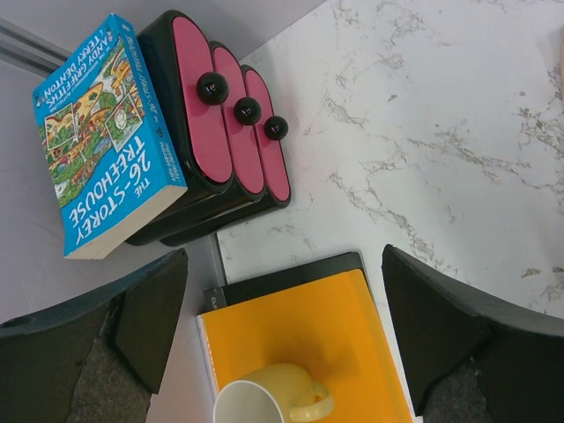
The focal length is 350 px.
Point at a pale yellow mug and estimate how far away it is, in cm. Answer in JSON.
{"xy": [278, 392], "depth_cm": 32.5}
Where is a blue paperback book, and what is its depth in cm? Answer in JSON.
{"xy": [112, 162], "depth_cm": 29.7}
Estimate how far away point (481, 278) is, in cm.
33.2
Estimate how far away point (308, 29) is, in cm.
46.2
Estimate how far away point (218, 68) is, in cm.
37.8
